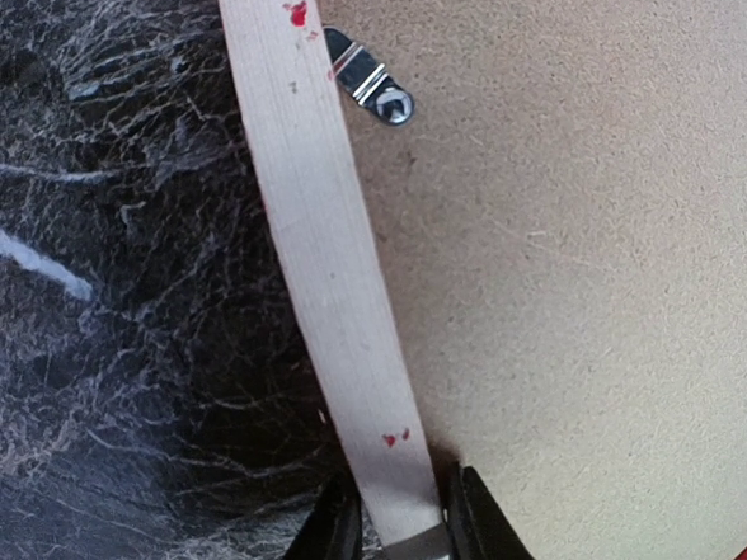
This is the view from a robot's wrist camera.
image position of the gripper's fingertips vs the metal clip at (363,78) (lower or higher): lower
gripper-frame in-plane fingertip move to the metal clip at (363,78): left: 9 mm and up: 86 mm
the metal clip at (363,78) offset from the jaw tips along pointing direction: 27 mm
